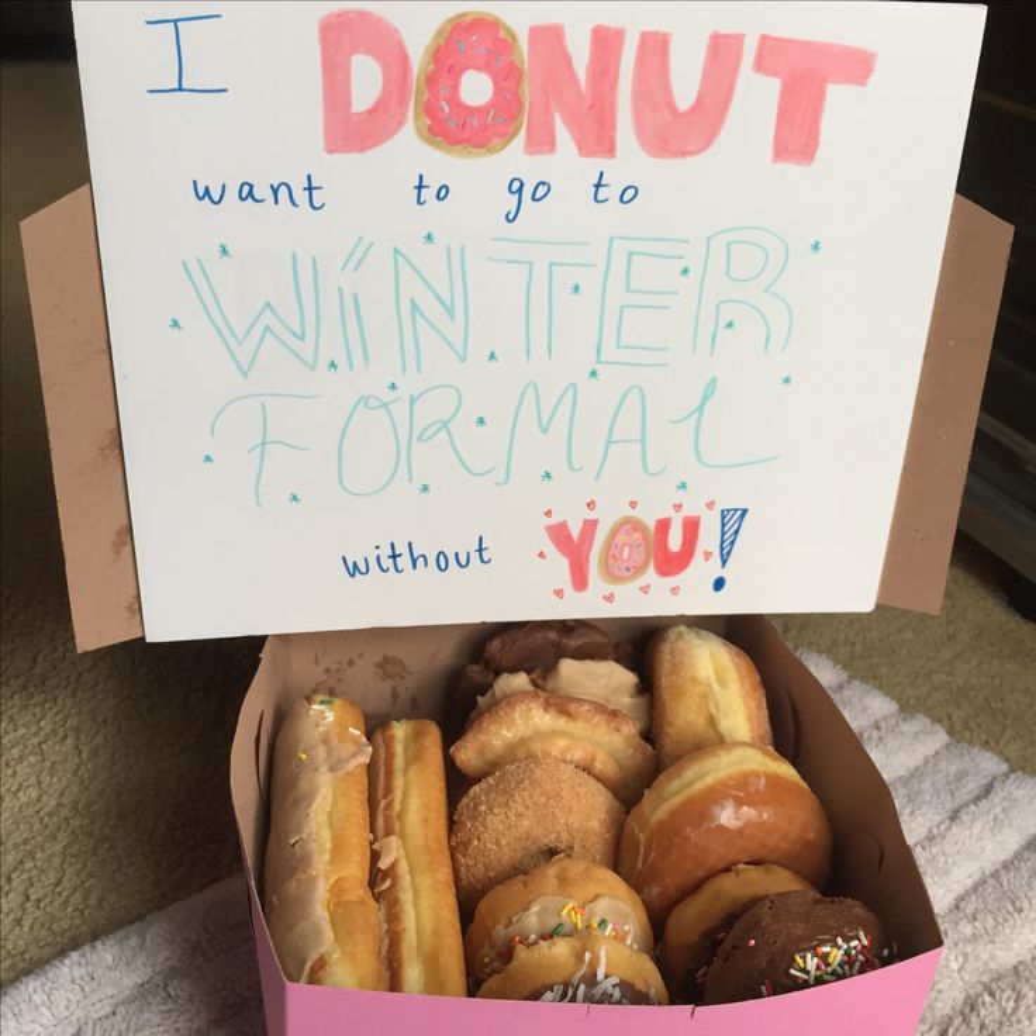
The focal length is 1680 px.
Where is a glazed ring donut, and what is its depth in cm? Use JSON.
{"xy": [722, 824], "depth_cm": 70.3}
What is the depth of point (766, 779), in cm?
71.4
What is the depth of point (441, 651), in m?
0.833
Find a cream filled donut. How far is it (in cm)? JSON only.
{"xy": [559, 741], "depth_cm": 75.8}
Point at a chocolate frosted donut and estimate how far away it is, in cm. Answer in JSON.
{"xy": [794, 948], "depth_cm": 64.4}
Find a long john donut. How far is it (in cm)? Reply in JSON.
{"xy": [321, 849], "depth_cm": 70.8}
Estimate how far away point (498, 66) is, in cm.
65.0
